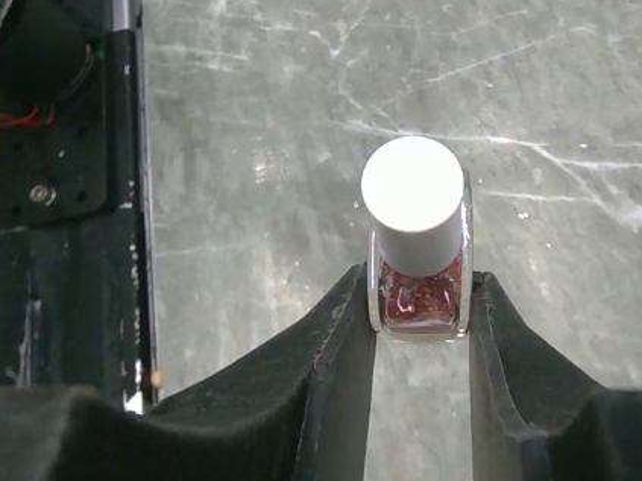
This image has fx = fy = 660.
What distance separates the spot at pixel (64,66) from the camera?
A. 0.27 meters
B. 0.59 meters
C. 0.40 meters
C.
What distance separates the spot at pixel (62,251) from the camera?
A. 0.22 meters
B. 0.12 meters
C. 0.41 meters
C.
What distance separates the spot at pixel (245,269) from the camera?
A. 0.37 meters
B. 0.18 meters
A.
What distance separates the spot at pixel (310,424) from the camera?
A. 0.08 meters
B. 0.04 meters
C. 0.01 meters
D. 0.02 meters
A.
